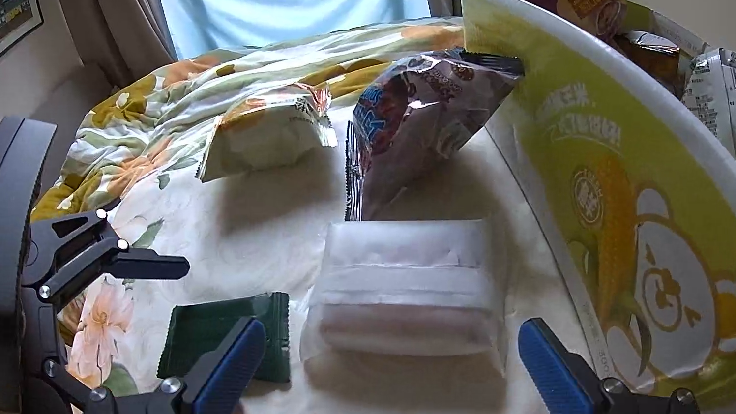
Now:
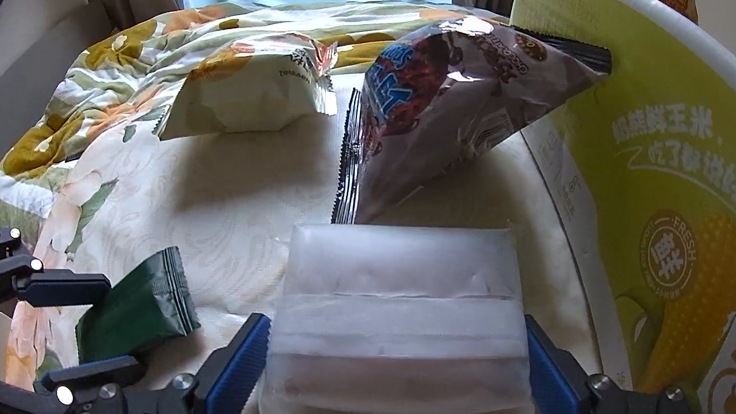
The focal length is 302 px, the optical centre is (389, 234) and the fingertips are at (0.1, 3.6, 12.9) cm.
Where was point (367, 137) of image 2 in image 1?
[362, 159]
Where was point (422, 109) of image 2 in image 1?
[393, 133]
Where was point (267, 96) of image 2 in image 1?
[282, 138]
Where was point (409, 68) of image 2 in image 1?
[381, 105]
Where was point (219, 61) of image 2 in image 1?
[241, 116]
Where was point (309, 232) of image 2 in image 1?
[338, 226]
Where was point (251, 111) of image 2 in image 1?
[271, 152]
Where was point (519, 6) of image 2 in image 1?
[467, 28]
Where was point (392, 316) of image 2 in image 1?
[392, 278]
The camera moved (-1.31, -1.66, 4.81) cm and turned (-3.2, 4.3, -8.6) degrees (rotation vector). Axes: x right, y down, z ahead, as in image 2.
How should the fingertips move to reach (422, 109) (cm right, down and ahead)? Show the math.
In image 1: (393, 133)
Lens distortion: small
Corrected for the turn = (393, 133) rotated by (3.2, -4.3, 8.6) degrees = (387, 114)
Disparity in x = 387 − 422 = -35 px
Pixels from centre = 387 − 389 = -2 px
Depth = (focal length × move right − pixels from centre × move ahead) ÷ disparity = (302 × (-1.31) − (-2) × 4.81) ÷ (-35) = (-395.62 − (-9.62)) ÷ (-35) = -386 ÷ (-35) = 11.0 cm
Right of the camera ≈ 1.3 cm
Down from the camera ≈ -4.9 cm
From the fingertips = (right, down, depth) − fingertips = (1.3, -4.9, 11.0) − (0.1, 3.6, 12.9) = (1.2, -8.5, -1.9) cm
Between the fingers? no
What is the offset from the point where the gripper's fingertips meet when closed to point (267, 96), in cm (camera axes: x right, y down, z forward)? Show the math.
In image 1: (282, 138)
Lens distortion: too large to triangulate
Estimated depth ≈ 14.7 cm
Right of the camera ≈ -6.8 cm
Down from the camera ≈ -7.8 cm
From the fingertips = (right, down, depth) − fingertips = (-6.8, -7.8, 14.7) − (0.1, 3.6, 12.9) = (-6.9, -11.4, 1.8) cm
Between the fingers? no
